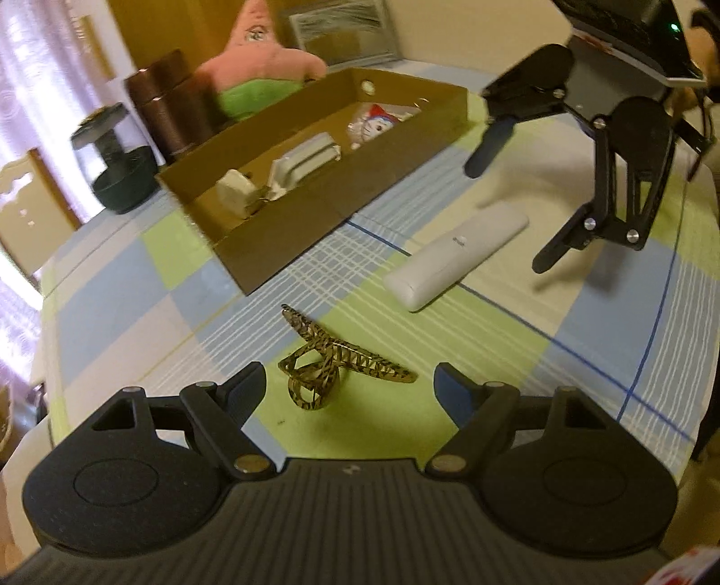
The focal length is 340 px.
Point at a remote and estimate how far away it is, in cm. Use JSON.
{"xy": [431, 271], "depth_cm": 24.2}
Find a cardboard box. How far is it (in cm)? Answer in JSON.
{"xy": [258, 246], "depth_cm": 26.4}
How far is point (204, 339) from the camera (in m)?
0.263
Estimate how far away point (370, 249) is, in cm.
29.3
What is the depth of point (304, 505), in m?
0.049
